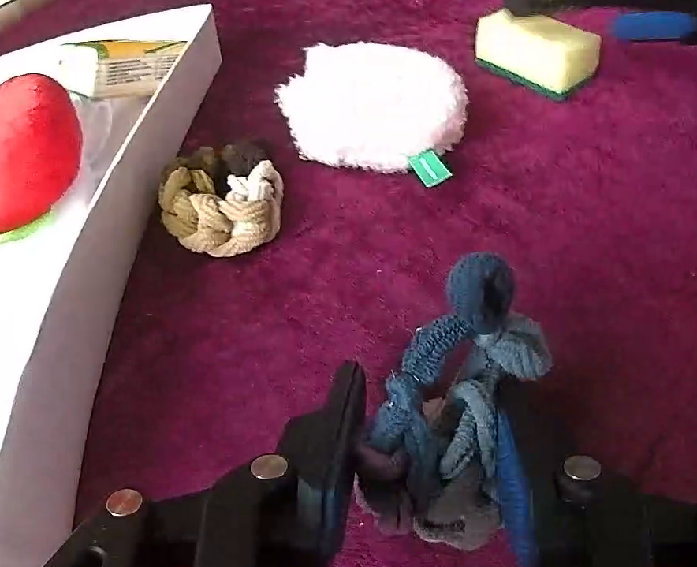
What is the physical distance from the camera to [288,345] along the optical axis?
0.495ft

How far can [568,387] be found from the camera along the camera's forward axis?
0.425 ft

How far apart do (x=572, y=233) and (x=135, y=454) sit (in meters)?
0.168

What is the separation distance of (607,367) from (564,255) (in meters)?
0.046

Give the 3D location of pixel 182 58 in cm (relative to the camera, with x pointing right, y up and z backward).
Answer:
(-8.5, 10.8, -21.2)

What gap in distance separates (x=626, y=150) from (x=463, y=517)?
182mm

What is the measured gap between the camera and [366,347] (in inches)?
5.83

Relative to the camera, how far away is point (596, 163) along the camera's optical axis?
7.39 inches

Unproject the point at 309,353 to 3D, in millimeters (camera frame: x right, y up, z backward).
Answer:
(-12, -21, -149)

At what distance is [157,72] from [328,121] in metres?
0.121

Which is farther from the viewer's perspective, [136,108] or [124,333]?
[136,108]

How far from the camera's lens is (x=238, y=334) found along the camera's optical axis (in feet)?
0.508

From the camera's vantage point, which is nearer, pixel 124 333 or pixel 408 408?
pixel 408 408

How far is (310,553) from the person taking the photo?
68 millimetres

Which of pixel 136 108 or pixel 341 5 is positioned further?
pixel 341 5

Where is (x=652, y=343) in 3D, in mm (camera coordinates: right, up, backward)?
(96, -20, -133)

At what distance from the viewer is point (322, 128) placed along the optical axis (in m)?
0.181

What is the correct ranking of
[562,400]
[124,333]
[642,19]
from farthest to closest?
[642,19]
[124,333]
[562,400]

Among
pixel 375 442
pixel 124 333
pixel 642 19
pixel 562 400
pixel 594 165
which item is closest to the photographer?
pixel 375 442

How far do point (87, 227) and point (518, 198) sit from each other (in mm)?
157

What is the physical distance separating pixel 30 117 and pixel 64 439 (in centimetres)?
11.2

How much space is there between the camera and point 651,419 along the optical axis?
0.118 m

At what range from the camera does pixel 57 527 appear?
0.110 metres
